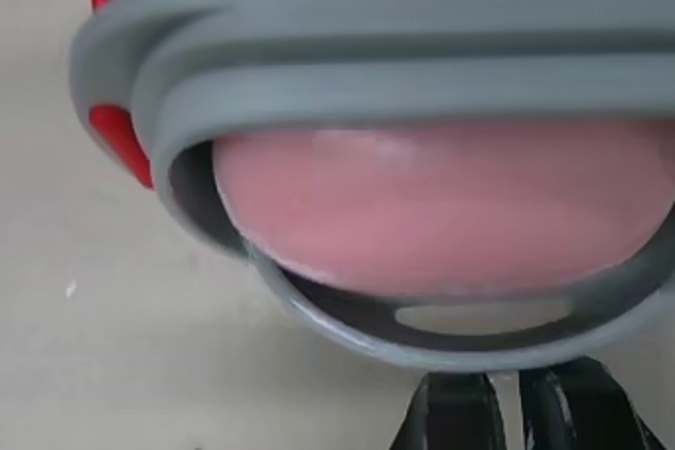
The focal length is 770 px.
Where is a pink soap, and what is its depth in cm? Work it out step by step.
Position in the image: (462, 208)
Edge pixels: (229, 214), (671, 204)
Size in pixels = √((671 − 229)² + (214 − 204)²) = 442 px
Physical size ≈ 4.0 cm
Depth = focal length × physical size ÷ size in pixels = 770 × 4.0 ÷ 442 = 7.0 cm
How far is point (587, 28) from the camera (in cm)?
6.0
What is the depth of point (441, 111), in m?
0.060
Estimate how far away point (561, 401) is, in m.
0.080
